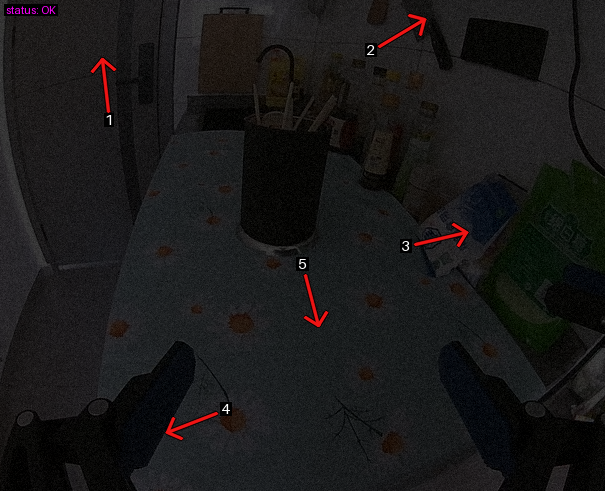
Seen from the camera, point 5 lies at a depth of 31.1 cm.
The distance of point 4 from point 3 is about 44.2 cm.
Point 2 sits 47.2 cm from the camera.
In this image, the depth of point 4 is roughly 19.6 cm.
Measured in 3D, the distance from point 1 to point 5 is 140.9 cm.
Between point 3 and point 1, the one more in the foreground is point 3.
